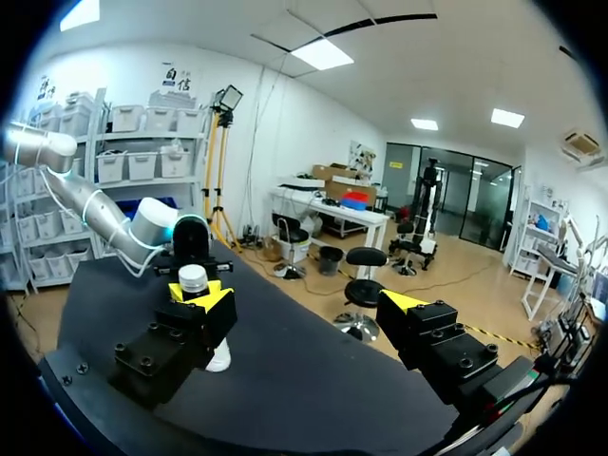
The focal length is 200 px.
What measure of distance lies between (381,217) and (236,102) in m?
1.817

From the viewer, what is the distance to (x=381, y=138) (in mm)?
4950

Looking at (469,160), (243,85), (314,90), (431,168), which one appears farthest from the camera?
(469,160)

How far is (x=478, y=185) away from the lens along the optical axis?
12.409 ft

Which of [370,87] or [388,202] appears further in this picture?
[388,202]

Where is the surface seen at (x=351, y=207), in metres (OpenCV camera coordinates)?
(0.456, -0.205, 2.103)

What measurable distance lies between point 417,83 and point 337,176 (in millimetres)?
2057

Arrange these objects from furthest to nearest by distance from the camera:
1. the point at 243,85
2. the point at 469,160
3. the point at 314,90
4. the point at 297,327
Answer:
1. the point at 469,160
2. the point at 314,90
3. the point at 243,85
4. the point at 297,327

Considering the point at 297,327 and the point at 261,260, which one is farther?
the point at 261,260

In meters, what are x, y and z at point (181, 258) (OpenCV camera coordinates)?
(-0.221, 0.056, 0.295)

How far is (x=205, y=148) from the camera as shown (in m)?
1.643

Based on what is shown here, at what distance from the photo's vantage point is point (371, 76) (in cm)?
221.3

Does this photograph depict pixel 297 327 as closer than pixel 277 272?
Yes

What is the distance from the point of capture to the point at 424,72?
1.695 meters

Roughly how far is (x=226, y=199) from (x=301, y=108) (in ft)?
6.079

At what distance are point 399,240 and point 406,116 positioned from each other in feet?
9.136

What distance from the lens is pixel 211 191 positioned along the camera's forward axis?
6.977ft

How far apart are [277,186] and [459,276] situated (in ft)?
9.801

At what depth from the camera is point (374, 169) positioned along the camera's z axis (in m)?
5.052

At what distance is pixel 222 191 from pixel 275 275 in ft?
4.004

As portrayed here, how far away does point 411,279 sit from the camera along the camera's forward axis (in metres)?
2.281

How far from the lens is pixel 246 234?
2.755 metres

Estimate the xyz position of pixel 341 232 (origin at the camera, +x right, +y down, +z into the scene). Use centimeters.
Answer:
(54.8, 9.4, 337.6)
